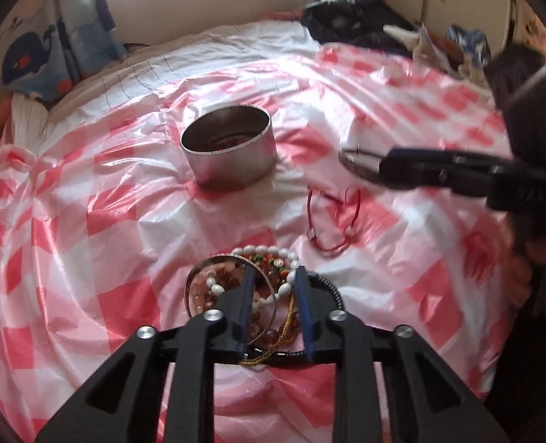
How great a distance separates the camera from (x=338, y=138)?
24.3 cm

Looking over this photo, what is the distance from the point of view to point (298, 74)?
0.379 meters

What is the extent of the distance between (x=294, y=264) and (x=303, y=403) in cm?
9.8

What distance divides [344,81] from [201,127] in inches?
10.96

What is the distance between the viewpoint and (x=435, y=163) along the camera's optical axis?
0.310 ft

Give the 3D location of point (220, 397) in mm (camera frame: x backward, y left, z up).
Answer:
(-98, 31, -105)

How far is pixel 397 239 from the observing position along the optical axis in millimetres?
171

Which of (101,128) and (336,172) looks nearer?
(336,172)

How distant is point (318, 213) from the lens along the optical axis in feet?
0.643

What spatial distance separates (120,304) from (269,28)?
42.07 inches

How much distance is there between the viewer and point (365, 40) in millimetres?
510

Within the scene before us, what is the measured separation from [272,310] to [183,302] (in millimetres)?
64

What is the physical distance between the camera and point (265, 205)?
0.662ft

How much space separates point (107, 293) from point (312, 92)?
374 mm

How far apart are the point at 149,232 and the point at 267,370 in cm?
14.3

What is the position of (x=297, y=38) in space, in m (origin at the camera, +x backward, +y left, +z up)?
(-0.653, -0.099, 0.722)

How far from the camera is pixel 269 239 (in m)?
0.185

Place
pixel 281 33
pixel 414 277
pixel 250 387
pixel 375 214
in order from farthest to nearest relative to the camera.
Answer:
pixel 281 33 > pixel 375 214 > pixel 414 277 > pixel 250 387

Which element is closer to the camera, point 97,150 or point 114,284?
point 114,284

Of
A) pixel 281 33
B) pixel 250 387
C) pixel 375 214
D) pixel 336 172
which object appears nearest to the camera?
pixel 250 387

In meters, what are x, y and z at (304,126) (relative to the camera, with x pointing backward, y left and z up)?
(-0.262, -0.040, 0.120)

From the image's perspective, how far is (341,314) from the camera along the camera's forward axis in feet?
0.261

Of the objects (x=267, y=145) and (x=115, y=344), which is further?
(x=267, y=145)
